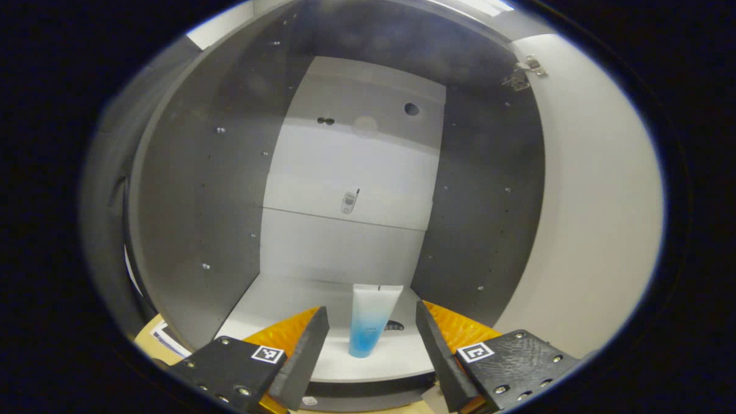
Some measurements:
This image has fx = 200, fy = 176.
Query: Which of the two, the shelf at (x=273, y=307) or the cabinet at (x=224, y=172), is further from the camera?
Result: The shelf
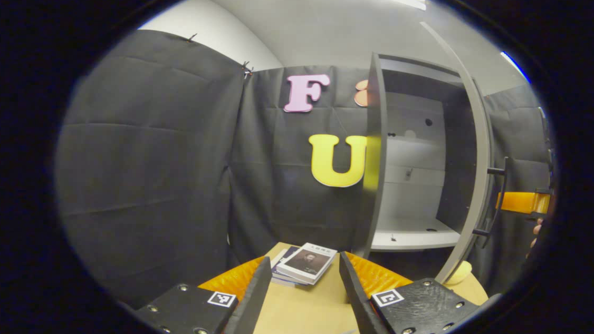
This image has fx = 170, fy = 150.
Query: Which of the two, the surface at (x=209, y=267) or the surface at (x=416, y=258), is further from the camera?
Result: The surface at (x=209, y=267)
